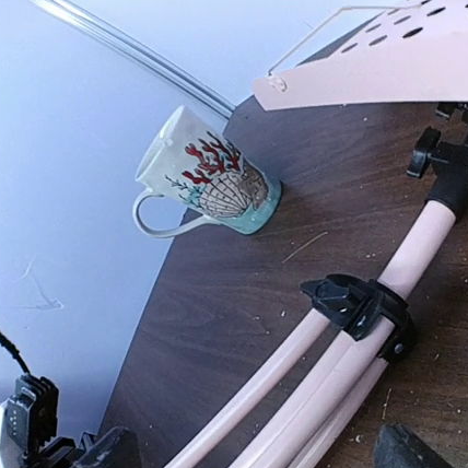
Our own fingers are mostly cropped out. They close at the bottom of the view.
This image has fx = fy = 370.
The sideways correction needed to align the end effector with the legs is 0.036 m to the right.
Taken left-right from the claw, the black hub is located 0.050 m to the right.
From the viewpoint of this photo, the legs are 0.156 m away.
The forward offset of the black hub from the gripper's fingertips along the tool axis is 0.074 m.
